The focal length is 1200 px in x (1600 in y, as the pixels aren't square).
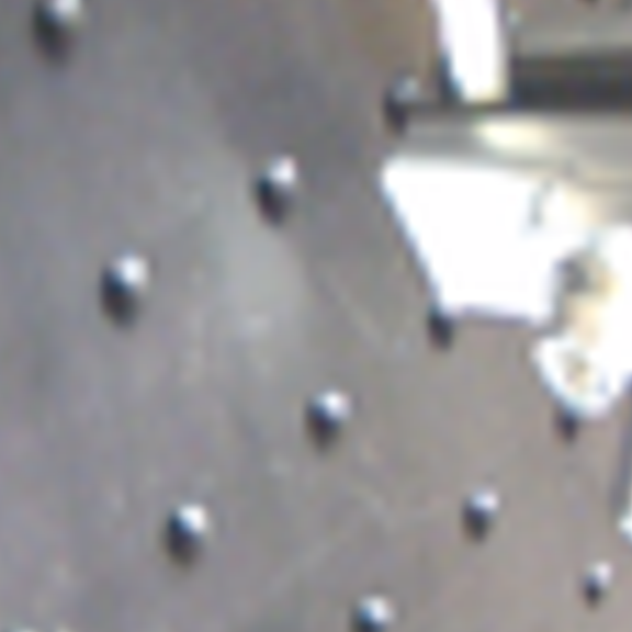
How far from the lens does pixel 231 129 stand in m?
0.147

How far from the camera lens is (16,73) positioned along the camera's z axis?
4.99 inches

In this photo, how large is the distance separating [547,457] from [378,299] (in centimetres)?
4.5

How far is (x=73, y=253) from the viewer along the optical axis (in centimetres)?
13.3

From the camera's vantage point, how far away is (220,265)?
0.147 meters

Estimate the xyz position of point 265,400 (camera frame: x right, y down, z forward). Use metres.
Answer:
(-0.006, 0.008, 0.152)

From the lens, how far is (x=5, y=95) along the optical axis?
12.6cm

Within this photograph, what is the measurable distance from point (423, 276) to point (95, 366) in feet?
0.178

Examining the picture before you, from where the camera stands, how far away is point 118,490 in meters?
0.139

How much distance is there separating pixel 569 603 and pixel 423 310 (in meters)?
0.055

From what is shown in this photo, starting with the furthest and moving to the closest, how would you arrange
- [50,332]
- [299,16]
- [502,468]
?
1. [502,468]
2. [299,16]
3. [50,332]

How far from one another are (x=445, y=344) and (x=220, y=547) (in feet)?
0.145

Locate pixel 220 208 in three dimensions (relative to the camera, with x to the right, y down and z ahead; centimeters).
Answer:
(-1.2, -1.0, 14.6)

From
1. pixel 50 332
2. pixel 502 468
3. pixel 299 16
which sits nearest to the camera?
pixel 50 332

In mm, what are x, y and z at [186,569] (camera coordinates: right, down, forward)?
(-16, 23, 146)

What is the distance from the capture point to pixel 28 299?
0.129m

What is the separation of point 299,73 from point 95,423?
44 millimetres

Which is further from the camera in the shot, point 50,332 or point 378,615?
point 378,615

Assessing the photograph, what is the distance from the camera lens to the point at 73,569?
0.135 meters

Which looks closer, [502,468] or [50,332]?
[50,332]

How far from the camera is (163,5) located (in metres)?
0.139

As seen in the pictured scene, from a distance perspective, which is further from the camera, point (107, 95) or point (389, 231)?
point (389, 231)
